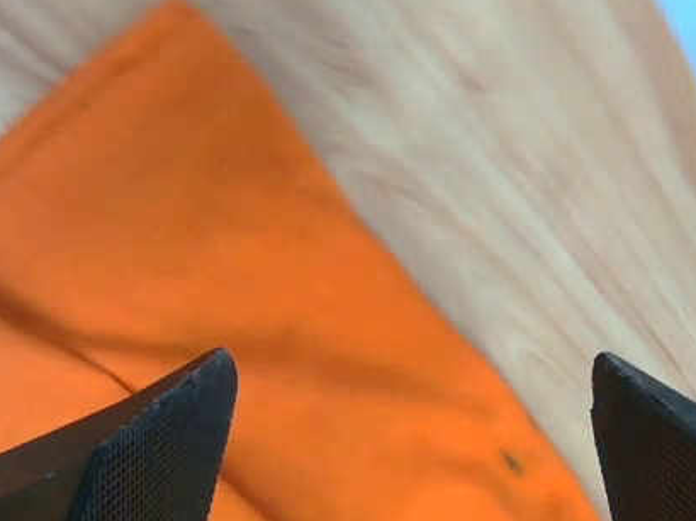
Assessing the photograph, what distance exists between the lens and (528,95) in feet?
0.84

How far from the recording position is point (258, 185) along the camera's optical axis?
0.22 m

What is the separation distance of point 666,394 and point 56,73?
0.18 m

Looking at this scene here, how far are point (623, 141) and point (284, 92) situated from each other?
0.15m

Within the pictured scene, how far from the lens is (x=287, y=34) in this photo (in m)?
0.22

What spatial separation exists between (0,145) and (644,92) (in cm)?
24.1

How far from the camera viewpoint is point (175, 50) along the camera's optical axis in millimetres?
201

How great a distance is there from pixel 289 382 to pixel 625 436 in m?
0.14

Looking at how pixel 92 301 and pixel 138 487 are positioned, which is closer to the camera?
pixel 138 487

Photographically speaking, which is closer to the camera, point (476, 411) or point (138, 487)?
point (138, 487)

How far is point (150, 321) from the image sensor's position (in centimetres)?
21.3

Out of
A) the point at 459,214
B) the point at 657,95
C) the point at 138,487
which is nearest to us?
the point at 138,487

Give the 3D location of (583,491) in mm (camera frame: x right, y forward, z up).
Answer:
(109, 293, -107)

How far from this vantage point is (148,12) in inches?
7.97

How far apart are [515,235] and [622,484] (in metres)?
0.15

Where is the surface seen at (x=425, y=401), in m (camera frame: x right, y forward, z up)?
(0.030, 0.256, -0.055)

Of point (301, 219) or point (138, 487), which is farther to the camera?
point (301, 219)

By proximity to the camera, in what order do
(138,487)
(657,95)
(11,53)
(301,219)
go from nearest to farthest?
(138,487) < (11,53) < (301,219) < (657,95)

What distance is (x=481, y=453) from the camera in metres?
0.27

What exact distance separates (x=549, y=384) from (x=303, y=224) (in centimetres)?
13.3

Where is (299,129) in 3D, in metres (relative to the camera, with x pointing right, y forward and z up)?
(-0.016, 0.224, 0.043)

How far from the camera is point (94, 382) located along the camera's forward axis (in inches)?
8.28

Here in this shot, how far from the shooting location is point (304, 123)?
0.22m
